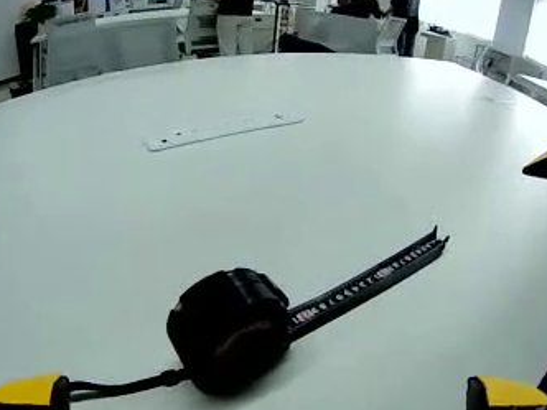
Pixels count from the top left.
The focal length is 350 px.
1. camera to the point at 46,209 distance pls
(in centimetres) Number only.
39.4
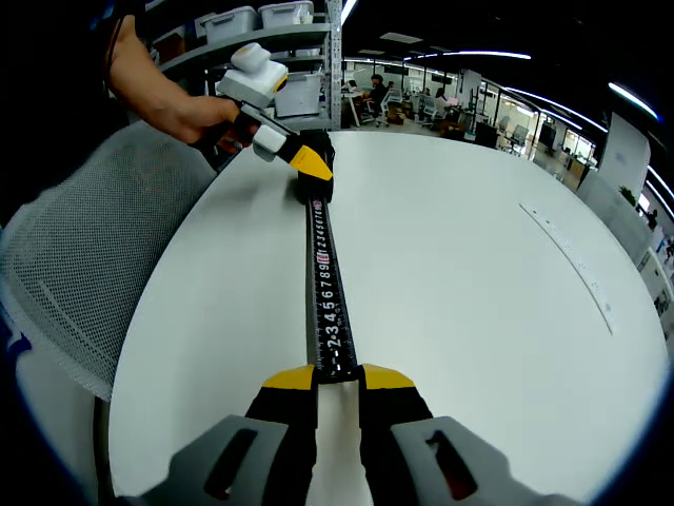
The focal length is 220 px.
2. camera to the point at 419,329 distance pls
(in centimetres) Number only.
15.6
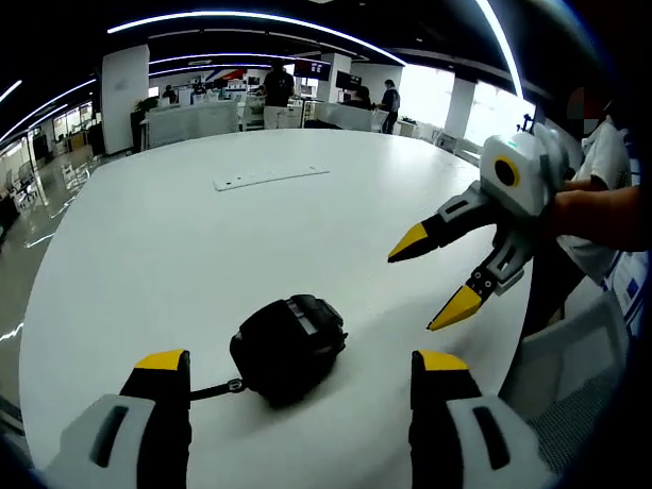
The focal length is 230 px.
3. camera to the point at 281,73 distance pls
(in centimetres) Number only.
214.3
